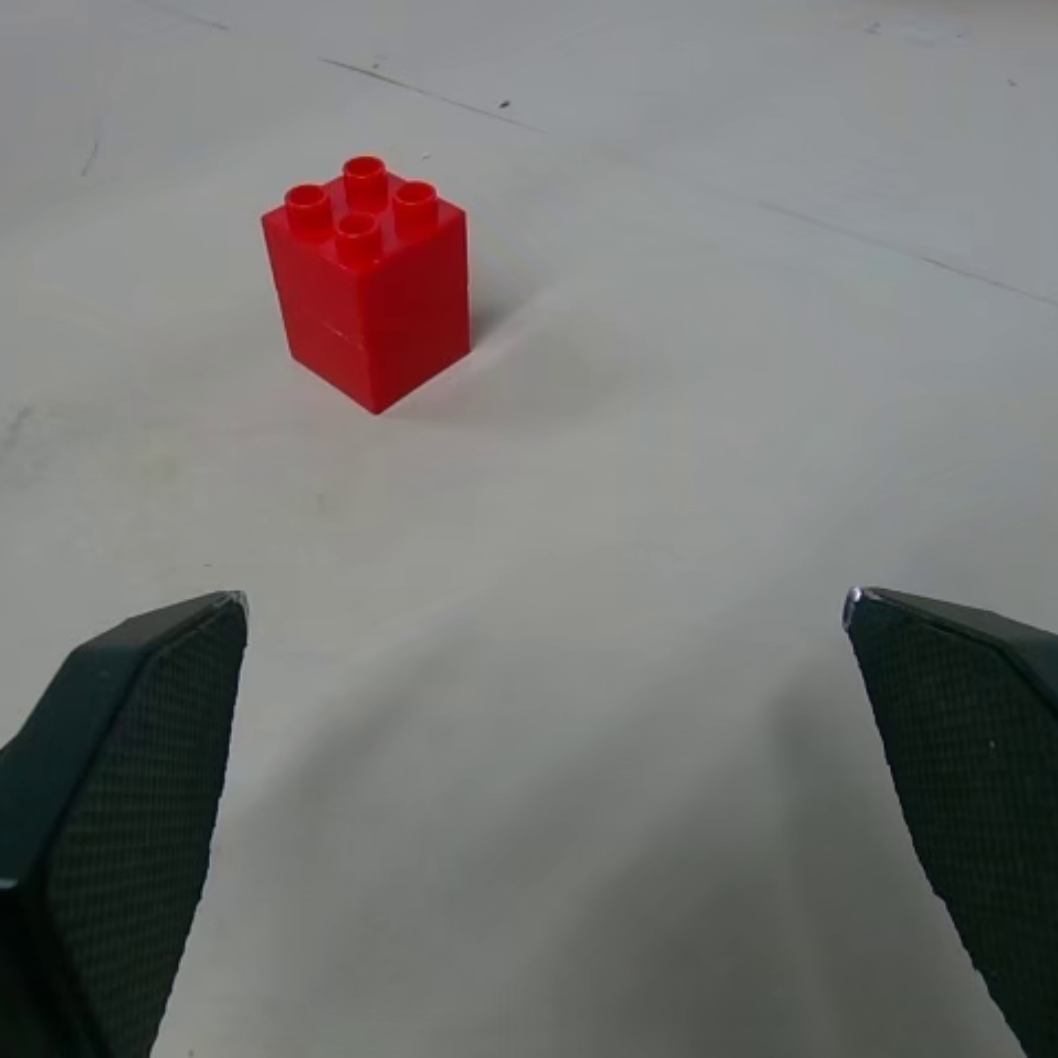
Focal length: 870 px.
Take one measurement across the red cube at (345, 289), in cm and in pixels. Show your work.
Physical size ≈ 4.1 cm
Opposite edges: (280, 304), (467, 262)
Size in the image = √((467 - 280)² + (304 - 262)²) = 192 px
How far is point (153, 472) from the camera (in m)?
0.173
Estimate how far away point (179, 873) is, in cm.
7.7
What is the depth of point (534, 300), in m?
0.203
